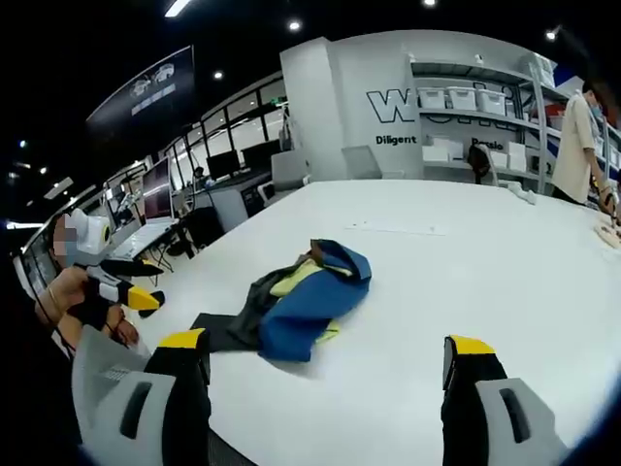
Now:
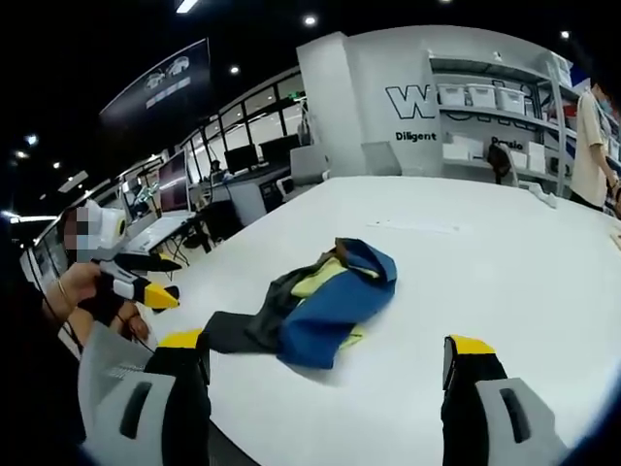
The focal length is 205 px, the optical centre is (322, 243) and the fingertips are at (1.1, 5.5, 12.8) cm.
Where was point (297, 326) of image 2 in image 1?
[274, 323]
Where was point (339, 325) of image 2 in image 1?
[315, 321]
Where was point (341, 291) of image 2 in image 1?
[316, 289]
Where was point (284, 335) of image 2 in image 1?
[263, 332]
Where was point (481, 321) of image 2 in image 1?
[459, 317]
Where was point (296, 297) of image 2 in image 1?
[274, 296]
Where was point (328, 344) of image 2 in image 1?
[304, 338]
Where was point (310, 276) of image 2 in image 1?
[287, 276]
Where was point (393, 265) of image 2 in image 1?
[366, 264]
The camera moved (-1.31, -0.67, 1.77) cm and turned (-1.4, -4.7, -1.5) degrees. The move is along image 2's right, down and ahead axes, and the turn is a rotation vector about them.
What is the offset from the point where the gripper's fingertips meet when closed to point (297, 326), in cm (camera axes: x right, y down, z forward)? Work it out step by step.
Same point in image 1: (274, 323)
Lens distortion: too large to triangulate
Depth ≈ 24.9 cm
Right of the camera ≈ -3.3 cm
Down from the camera ≈ 10.8 cm
Offset = (right, down, depth) - fingertips = (-3.3, 10.8, 24.9) - (1.1, 5.5, 12.8) = (-4.4, 5.3, 12.1) cm
If I closed now, would that point be between the fingertips? no
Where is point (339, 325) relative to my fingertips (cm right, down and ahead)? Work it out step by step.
Same point in image 1: (315, 321)
Lens distortion: small
With the camera's turn undone = (315, 321) rotated by (1.4, 4.7, 1.5) degrees = (330, 315)
Shift in y = 315 - 325 = -10 px
Pixels from centre = 315 - 243 = 72 px
Depth = (focal length · move down - pixels from centre · move ahead) / shift = (205 · (-0.67) - 72 · 1.77) / (-10) = (-137.35 - 127.44) / (-10) = -264.79 / (-10) = 26.5 cm
Right of the camera ≈ 2.3 cm
Down from the camera ≈ 11.3 cm
Offset = (right, down, depth) - fingertips = (2.3, 11.3, 26.5) - (1.1, 5.5, 12.8) = (1.2, 5.8, 13.7) cm
If I closed now, would that point be between the fingertips? no
